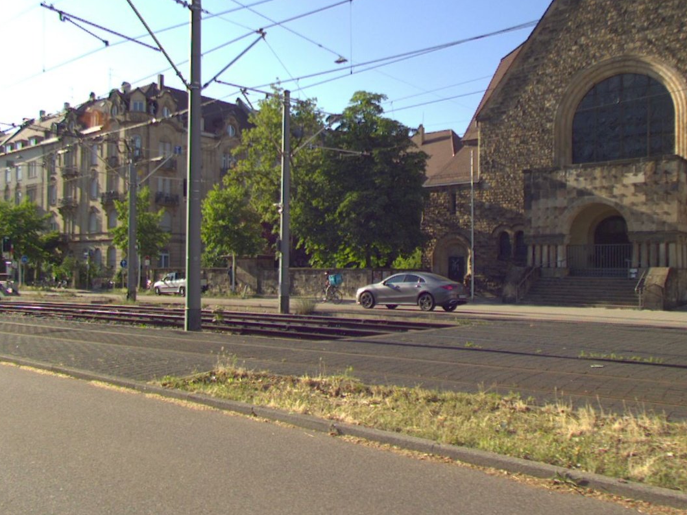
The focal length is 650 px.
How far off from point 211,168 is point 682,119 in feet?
161

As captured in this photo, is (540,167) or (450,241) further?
(450,241)

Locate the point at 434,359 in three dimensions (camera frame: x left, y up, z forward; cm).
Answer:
(-136, -149, 974)

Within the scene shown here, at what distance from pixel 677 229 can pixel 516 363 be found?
79.6 ft

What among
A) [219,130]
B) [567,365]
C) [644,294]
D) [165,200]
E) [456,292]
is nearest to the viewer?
[567,365]

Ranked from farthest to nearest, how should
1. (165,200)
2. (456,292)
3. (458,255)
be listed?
1. (165,200)
2. (458,255)
3. (456,292)

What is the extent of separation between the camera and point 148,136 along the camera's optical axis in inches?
2538

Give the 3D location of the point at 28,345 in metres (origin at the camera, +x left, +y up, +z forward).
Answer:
(5.51, -1.49, 11.15)

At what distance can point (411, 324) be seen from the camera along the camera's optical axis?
57.3 ft

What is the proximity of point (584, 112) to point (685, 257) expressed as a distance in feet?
32.4

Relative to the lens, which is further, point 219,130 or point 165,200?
point 219,130

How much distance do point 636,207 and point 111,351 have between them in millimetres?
27241

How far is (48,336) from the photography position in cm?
1284

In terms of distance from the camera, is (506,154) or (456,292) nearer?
(456,292)

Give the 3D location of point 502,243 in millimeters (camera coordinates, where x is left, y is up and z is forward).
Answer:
(-9647, 843, 39631)

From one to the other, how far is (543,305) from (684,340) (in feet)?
59.0

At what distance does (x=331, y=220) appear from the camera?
1676 inches

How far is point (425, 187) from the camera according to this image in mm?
42473

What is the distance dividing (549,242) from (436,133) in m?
38.0

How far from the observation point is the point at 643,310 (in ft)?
92.8

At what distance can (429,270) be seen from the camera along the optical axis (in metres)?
42.1

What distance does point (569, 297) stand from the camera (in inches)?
1221

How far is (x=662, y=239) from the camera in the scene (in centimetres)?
3028
